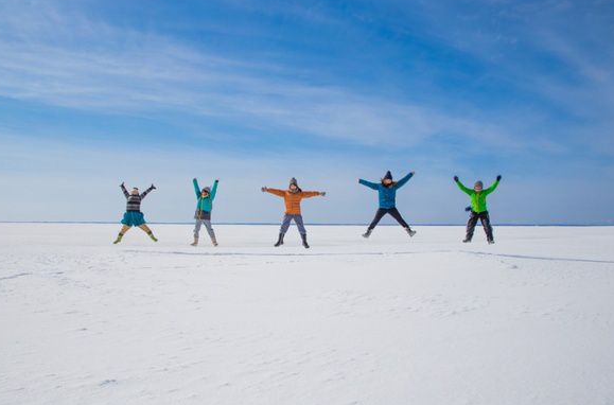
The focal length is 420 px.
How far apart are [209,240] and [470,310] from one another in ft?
42.7

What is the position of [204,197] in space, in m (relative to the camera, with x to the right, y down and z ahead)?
(-3.31, -0.15, 13.53)

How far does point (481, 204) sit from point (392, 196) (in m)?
2.99

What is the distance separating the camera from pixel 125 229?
1346 cm

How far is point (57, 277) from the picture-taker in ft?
19.5

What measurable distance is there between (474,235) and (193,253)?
51.5 feet

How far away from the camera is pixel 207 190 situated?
13.6 meters

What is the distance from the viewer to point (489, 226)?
13.0m

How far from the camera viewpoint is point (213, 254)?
886 centimetres

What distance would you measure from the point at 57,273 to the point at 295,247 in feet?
22.1

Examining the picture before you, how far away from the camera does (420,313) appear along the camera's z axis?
425cm

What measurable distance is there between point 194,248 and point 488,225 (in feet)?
29.6

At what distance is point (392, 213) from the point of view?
13.4 meters

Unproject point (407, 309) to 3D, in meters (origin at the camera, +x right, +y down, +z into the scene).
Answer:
(1.05, 1.11, 4.39)

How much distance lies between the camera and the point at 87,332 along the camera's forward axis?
3.49 meters

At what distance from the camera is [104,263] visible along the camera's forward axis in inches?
286

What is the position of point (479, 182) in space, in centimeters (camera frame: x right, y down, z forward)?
(567, -64, 1377)

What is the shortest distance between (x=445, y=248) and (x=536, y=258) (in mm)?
2931
